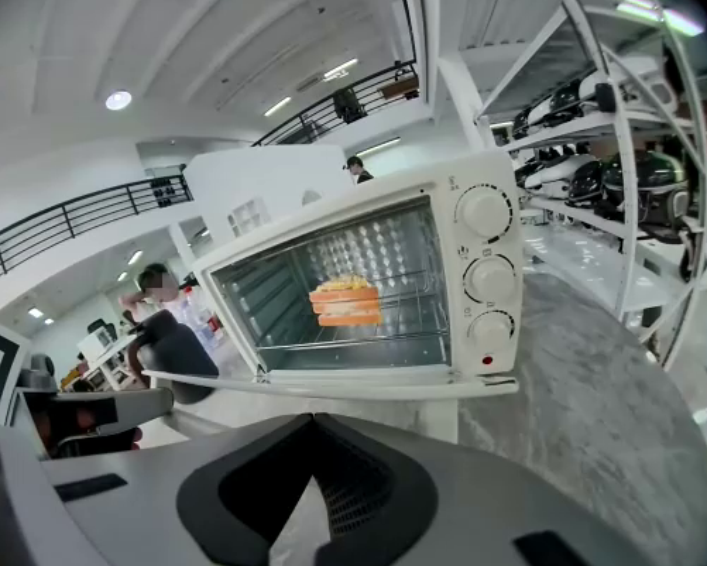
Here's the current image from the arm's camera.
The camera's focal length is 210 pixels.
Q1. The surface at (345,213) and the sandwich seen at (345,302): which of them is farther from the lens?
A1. the sandwich seen at (345,302)

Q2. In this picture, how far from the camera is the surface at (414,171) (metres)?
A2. approx. 0.18m

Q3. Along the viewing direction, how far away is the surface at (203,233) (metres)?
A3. approx. 4.52m

